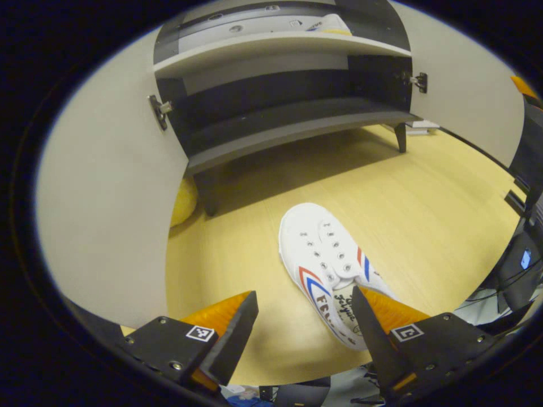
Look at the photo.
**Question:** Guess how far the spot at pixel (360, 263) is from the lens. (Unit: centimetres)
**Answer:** Depth: 16.8cm.

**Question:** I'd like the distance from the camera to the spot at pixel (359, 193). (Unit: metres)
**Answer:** Roughly 0.299m from the viewpoint.

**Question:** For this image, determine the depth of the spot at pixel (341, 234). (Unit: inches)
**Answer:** About 8.0in.

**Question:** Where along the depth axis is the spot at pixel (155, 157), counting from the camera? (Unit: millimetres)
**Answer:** Roughly 165mm.

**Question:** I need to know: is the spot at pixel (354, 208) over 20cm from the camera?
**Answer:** yes

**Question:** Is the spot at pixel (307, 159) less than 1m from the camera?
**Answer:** yes

